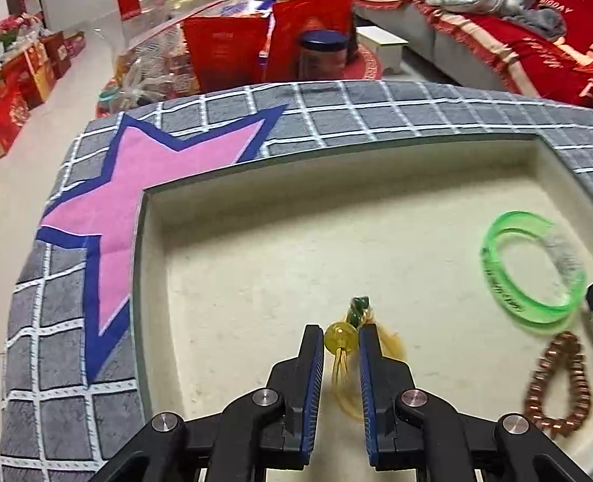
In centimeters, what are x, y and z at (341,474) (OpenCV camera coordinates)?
(1.6, 9.7, 11.1)

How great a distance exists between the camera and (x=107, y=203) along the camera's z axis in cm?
20.8

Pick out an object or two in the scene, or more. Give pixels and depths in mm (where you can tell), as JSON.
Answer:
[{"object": "pink star", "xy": [123, 192], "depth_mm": 214}, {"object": "red-covered sofa", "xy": [591, 22]}, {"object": "cream tray", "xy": [254, 254], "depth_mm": 178}, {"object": "grey checked mat", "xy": [63, 365]}, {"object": "yellow cord bracelet", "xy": [339, 341]}, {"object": "copper bead bracelet", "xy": [560, 384]}]

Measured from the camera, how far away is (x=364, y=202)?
0.644 feet

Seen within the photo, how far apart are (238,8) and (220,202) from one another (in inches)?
28.56

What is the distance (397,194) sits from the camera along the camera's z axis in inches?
7.87

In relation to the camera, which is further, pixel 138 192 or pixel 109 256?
pixel 138 192

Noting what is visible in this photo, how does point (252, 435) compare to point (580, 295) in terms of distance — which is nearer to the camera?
point (252, 435)

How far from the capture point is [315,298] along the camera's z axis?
0.161 meters

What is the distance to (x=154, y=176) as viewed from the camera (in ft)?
0.738

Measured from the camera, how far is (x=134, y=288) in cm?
13.0

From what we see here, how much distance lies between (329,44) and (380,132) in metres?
0.372

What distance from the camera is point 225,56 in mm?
514

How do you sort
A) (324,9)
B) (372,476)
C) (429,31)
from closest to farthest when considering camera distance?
(372,476), (324,9), (429,31)

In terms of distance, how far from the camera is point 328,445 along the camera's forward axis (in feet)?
0.390

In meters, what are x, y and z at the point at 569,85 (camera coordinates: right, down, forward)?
(0.788, -0.485, 0.640)

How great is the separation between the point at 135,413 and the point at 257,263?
101mm

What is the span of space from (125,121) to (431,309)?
0.302 m
